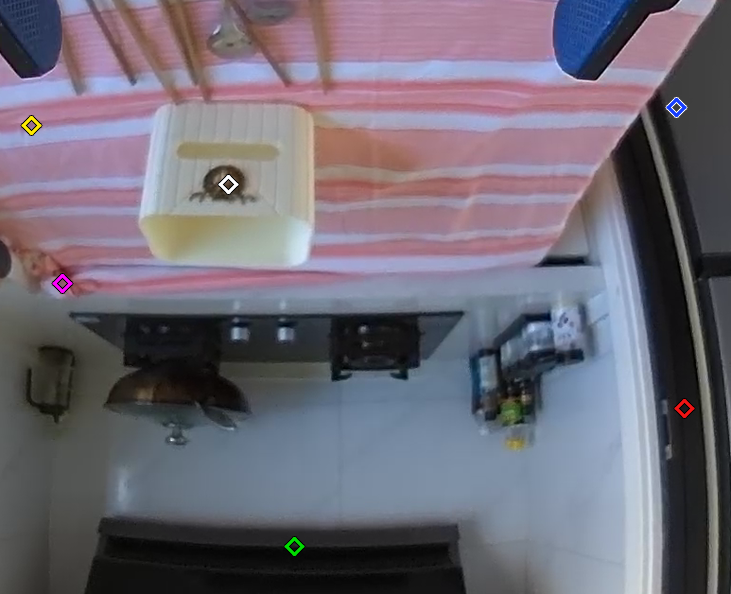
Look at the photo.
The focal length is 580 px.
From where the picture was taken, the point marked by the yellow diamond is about 53.0 cm away.
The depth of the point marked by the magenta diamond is 90.0 cm.
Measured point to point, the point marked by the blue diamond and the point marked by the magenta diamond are 123.4 cm apart.
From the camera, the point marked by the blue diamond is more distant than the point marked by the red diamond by 19.3 cm.
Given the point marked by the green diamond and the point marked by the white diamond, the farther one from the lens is the point marked by the green diamond.
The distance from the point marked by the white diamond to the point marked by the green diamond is 105.1 cm.
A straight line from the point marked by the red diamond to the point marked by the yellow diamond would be 101.4 cm long.
